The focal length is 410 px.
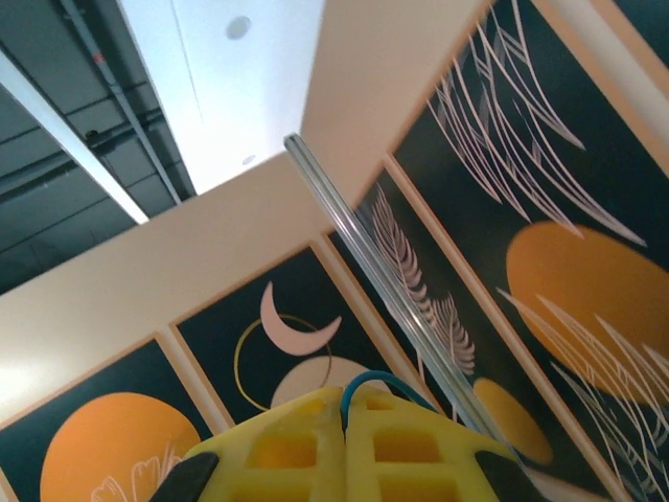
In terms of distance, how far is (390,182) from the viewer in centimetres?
66.7

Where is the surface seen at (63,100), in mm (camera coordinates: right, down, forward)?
(-1906, -1086, 2875)

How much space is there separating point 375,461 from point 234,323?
2.552 ft

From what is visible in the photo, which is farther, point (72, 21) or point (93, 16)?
point (93, 16)

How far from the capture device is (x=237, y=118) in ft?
9.010

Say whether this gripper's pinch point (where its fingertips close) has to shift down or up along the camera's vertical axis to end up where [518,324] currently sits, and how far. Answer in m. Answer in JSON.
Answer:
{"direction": "down", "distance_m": 0.062}

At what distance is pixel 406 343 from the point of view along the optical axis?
85.9 cm

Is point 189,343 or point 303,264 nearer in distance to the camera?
point 189,343

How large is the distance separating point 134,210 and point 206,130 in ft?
2.922

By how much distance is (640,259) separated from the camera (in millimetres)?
358

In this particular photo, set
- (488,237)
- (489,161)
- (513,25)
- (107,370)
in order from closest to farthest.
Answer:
(513,25) → (489,161) → (488,237) → (107,370)

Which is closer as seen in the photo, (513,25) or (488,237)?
(513,25)

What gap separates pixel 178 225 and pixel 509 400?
697 millimetres

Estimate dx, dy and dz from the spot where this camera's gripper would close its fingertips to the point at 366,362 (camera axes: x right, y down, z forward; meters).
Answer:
(0.063, 0.182, 0.745)

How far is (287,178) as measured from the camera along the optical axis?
89.0 cm

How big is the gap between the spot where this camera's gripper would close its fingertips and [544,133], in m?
0.369

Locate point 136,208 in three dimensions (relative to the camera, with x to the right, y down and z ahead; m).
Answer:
(-1.457, -0.344, 3.027)

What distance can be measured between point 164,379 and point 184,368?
3.9cm

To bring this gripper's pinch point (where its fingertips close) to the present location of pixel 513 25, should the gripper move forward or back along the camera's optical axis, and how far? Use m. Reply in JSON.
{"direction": "forward", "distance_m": 0.251}

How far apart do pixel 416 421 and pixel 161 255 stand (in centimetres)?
81.3

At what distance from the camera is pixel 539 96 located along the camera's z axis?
0.358 metres

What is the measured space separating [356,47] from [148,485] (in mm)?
790

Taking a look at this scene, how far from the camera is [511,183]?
442mm

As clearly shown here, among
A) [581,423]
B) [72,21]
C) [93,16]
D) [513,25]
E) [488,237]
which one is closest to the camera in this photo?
[513,25]

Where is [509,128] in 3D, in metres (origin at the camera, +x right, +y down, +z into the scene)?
(0.173, -0.125, 0.404)

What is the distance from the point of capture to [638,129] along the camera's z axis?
0.303m

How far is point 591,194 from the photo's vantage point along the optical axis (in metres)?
0.365
